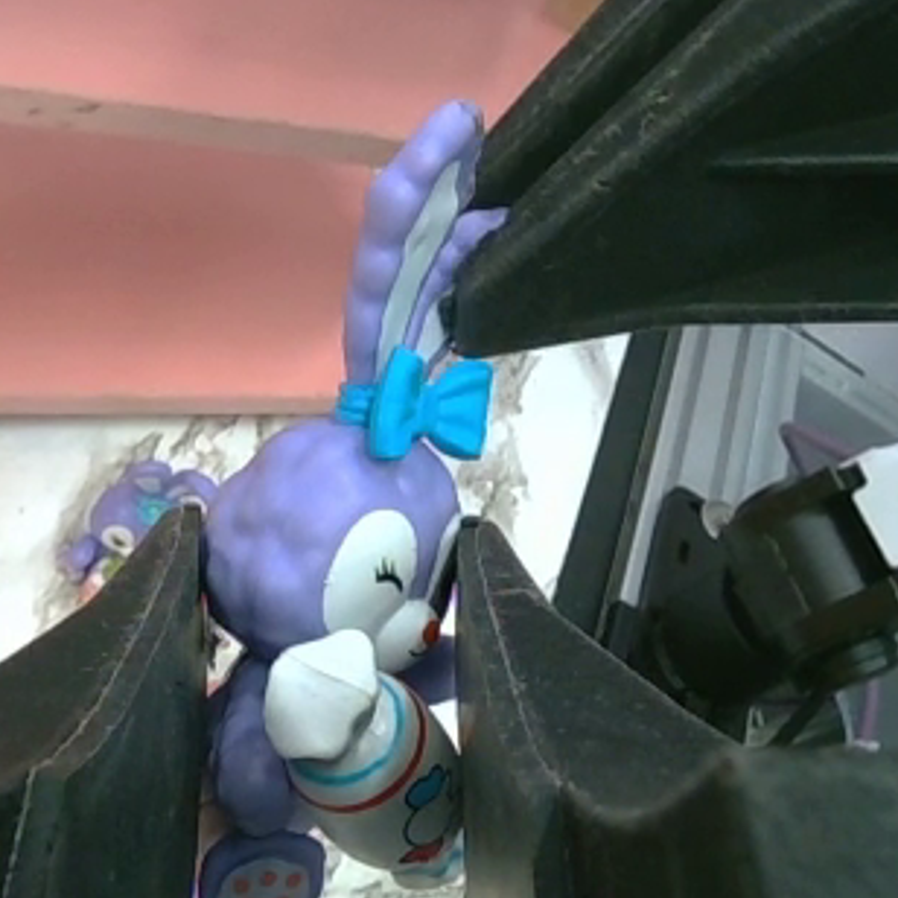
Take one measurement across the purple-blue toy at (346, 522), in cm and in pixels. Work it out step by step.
Actual size ≈ 2.8 cm
Endpoints: (215, 505), (455, 536)
Apparent size = √((455 - 215)² + (536 - 505)²) = 242 px
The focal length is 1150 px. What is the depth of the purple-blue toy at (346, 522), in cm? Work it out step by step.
Distance = focal length · actual size / apparent size = 1150 · 2.8 / 242 = 13.3 cm
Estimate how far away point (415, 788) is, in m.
0.120
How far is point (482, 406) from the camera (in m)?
0.140
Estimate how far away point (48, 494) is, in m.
0.480
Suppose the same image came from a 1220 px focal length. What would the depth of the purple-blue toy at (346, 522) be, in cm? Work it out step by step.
Distance = focal length · actual size / apparent size = 1220 · 2.8 / 242 = 14.1 cm
